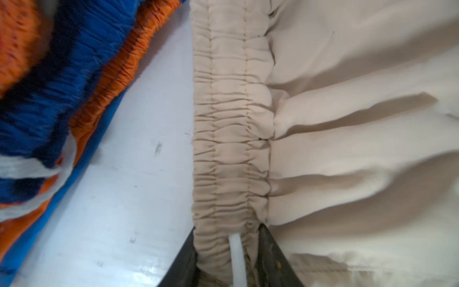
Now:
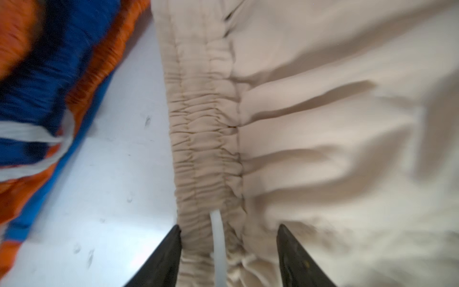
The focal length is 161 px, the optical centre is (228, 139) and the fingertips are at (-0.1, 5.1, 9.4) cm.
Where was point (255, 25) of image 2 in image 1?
[300, 24]
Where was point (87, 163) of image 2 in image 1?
[88, 195]
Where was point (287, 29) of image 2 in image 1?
[334, 30]
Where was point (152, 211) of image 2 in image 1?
[157, 253]
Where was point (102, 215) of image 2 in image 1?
[100, 257]
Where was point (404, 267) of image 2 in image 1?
out of view
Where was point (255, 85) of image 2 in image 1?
[293, 93]
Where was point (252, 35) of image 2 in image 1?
[296, 35]
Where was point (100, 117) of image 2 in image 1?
[106, 143]
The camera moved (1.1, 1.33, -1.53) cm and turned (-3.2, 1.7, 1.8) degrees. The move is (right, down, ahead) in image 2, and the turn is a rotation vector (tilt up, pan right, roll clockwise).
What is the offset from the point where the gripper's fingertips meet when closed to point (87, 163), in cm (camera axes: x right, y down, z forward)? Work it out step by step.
Match in image 1: (88, 195)
Lens distortion: small
Corrected for the turn = (88, 195) rotated by (3.2, -1.7, -1.8) degrees = (84, 191)
Parallax in y = 191 - 163 = 28 px
Pixels from centre = 191 - 139 = 52 px
Depth = (focal length * move down - pixels from centre * move ahead) / parallax = (161 * 1.33 - 52 * (-1.53)) / 28 = (214.13 - (-79.56)) / 28 = 293.69 / 28 = 10.5 cm
Right of the camera ~ -9.2 cm
Down from the camera ~ 1.4 cm
Offset = (right, down, depth) - fingertips = (-9.2, 1.4, 10.5) - (-0.1, 5.1, 9.4) = (-9.1, -3.7, 1.1) cm
Between the fingers? no
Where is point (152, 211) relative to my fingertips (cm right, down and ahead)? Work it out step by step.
Match in image 1: (157, 253)
Lens distortion: small
Corrected for the turn = (157, 253) rotated by (3.2, -1.7, -1.8) degrees = (157, 244)
Parallax in y = 244 - 211 = 33 px
Pixels from centre = 244 - 139 = 105 px
Depth = (focal length * move down - pixels from centre * move ahead) / parallax = (161 * 1.33 - 105 * (-1.53)) / 33 = (214.13 - (-160.65)) / 33 = 374.78 / 33 = 11.4 cm
Right of the camera ~ -5.4 cm
Down from the camera ~ 4.7 cm
Offset = (right, down, depth) - fingertips = (-5.4, 4.7, 11.4) - (-0.1, 5.1, 9.4) = (-5.3, -0.4, 2.0) cm
Between the fingers? no
